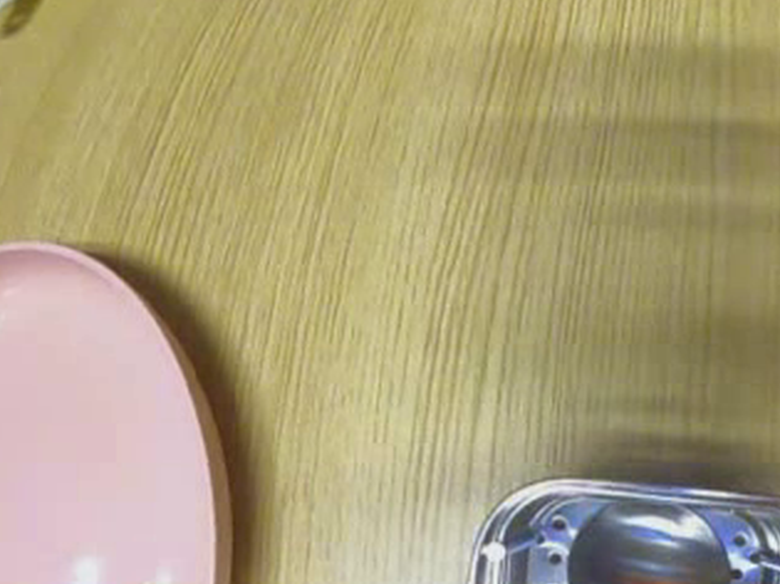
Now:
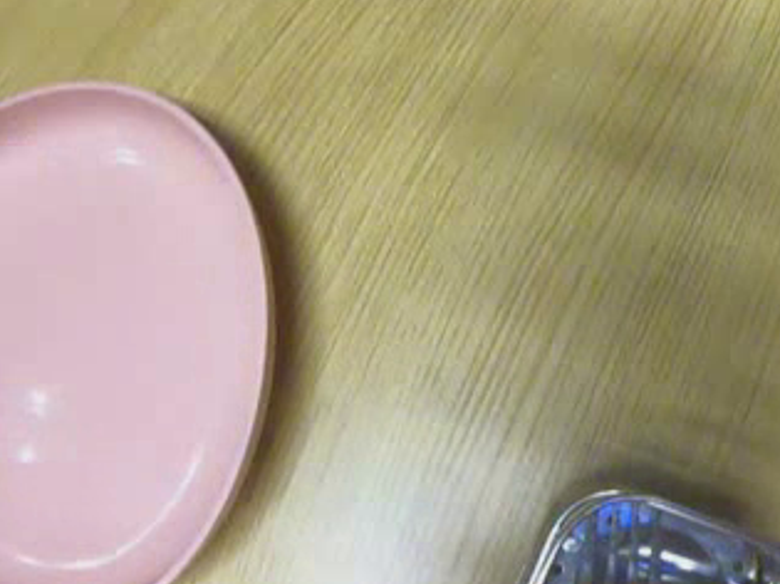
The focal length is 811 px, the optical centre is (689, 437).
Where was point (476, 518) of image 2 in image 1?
[470, 558]
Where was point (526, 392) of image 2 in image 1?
[475, 422]
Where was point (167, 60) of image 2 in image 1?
[57, 209]
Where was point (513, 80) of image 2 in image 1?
[374, 127]
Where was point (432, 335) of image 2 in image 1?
[371, 389]
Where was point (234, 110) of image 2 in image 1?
[129, 237]
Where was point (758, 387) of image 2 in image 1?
[711, 353]
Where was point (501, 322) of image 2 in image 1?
[433, 359]
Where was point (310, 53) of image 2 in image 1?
[181, 159]
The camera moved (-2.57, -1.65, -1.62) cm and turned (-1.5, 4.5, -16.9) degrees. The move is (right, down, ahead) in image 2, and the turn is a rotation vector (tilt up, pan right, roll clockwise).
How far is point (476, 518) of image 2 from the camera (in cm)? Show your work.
Same point in image 1: (470, 558)
Lens distortion: too large to triangulate
Estimated depth ≈ 24.4 cm
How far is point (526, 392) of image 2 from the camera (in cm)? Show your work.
Same point in image 1: (475, 422)
Lens distortion: small
Corrected for the turn = (475, 422) rotated by (1.5, -4.5, 16.9) degrees = (423, 328)
Disparity in x = 423 − 526 = -103 px
Pixels from centre = 423 − 689 = -266 px
Depth = (focal length × move right − pixels from centre × move ahead) / disparity = (811 × (-2.57) − (-266) × (-1.62)) / (-103) = (-2084.27 − 430.92) / (-103) = -2515.19 / (-103) = 24.4 cm
